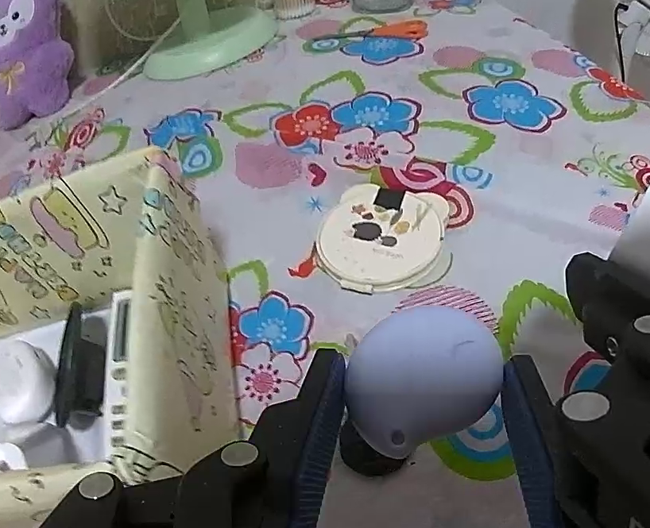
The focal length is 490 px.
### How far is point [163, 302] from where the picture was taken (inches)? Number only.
6.4

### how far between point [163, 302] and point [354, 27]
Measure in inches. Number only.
18.0

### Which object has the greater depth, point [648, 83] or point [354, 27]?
point [648, 83]

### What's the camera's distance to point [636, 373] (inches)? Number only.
2.9

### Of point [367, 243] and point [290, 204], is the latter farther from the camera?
Yes

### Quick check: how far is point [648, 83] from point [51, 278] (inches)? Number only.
45.8

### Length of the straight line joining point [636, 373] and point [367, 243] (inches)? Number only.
8.0

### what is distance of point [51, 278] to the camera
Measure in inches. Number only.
9.6

